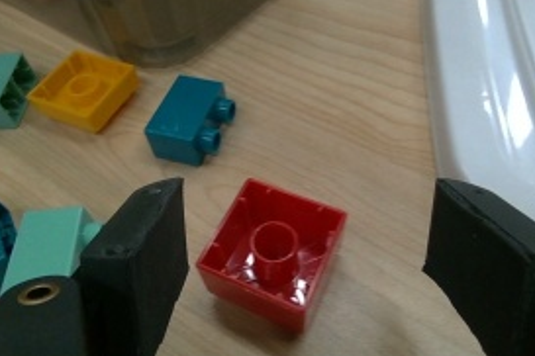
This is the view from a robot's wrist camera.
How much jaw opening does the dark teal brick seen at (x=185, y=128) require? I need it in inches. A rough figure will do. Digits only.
1
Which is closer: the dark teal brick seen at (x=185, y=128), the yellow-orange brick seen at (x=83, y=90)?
dark teal brick
